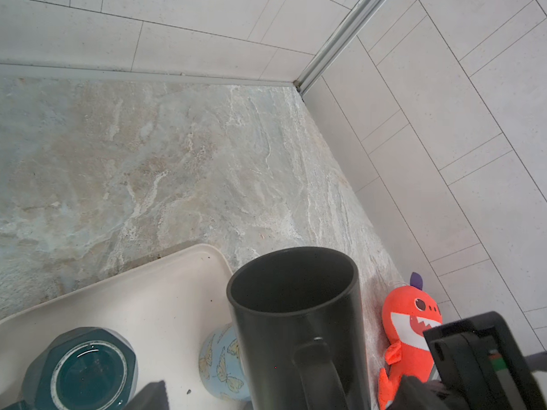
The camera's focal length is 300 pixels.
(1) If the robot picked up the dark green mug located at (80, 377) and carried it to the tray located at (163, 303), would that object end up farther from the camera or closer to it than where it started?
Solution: farther
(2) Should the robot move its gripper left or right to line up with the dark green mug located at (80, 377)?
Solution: left
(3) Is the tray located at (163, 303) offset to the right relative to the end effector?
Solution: no
